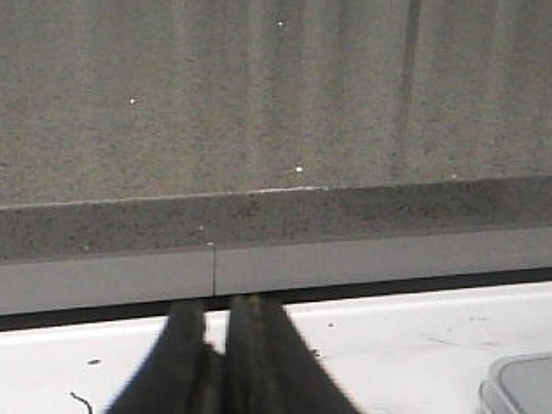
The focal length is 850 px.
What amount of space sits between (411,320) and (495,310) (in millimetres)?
67

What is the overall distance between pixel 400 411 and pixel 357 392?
0.030m

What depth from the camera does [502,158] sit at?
0.652 metres

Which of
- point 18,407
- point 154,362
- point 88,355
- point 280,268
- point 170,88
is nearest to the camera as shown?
point 154,362

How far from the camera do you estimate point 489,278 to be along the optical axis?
0.674 metres

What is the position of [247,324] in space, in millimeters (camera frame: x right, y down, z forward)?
(-4, 15, 113)

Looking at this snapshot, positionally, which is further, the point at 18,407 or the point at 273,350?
the point at 18,407

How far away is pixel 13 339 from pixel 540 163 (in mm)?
400

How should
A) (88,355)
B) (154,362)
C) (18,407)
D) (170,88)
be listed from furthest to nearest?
(170,88) → (88,355) → (18,407) → (154,362)

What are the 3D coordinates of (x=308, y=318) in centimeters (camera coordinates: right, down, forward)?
(2.3, 8.0, 62.0)

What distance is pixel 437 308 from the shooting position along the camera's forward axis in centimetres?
64.2

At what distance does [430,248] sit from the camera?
2.131ft

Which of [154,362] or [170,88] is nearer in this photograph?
[154,362]

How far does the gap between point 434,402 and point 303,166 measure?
0.188 metres

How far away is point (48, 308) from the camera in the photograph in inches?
23.45

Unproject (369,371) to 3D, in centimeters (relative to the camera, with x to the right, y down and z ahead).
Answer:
(6.1, 10.7, 57.0)

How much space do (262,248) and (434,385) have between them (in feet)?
0.494

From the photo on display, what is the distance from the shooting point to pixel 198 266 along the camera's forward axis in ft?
1.992

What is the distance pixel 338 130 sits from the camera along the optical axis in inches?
27.30

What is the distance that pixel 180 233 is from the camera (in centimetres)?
58.6

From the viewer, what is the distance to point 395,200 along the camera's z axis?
0.612 metres

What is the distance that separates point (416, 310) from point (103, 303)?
8.93 inches
